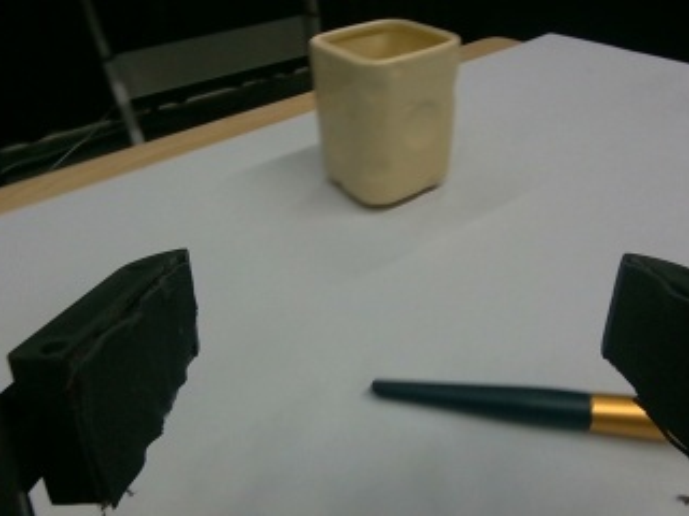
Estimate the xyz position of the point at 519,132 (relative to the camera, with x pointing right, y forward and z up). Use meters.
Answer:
(0.169, 0.444, 0.121)

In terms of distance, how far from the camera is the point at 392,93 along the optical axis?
294 mm

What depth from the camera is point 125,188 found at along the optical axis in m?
0.407

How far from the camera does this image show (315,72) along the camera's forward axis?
33.2 cm

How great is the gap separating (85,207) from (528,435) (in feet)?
1.199

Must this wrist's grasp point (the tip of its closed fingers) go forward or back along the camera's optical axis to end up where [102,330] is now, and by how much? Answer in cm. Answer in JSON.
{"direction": "back", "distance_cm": 4.5}

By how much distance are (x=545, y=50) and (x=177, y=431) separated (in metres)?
0.645

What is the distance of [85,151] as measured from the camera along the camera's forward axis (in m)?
1.883

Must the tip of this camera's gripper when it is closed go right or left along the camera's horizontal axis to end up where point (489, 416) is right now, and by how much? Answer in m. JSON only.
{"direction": "right", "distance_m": 0.057}

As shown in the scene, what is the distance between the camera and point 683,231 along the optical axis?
0.317 m

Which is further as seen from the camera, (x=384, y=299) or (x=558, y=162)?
(x=558, y=162)

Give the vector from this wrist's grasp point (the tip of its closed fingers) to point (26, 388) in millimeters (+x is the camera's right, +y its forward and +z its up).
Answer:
(-54, -52, -9)

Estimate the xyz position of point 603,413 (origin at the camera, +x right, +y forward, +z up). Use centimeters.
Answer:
(11.5, 20.2, -6.9)

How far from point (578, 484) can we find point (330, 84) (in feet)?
0.894

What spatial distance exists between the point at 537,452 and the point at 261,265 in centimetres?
19.7

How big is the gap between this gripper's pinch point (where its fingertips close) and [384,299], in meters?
0.173

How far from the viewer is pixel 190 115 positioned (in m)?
2.074

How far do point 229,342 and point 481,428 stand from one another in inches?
5.60

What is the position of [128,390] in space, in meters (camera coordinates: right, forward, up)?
(-0.033, 0.071, -0.020)

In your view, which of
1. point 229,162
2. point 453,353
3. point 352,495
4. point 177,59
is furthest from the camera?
point 177,59

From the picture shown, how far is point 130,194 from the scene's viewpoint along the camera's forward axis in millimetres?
398

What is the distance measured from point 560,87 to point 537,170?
20.1cm

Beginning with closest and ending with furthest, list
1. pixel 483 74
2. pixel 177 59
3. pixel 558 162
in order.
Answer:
pixel 558 162 < pixel 483 74 < pixel 177 59

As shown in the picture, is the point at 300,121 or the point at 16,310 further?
the point at 300,121

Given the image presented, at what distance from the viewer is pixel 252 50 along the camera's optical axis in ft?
5.761

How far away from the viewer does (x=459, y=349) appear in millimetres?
253

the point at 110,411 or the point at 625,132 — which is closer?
the point at 110,411
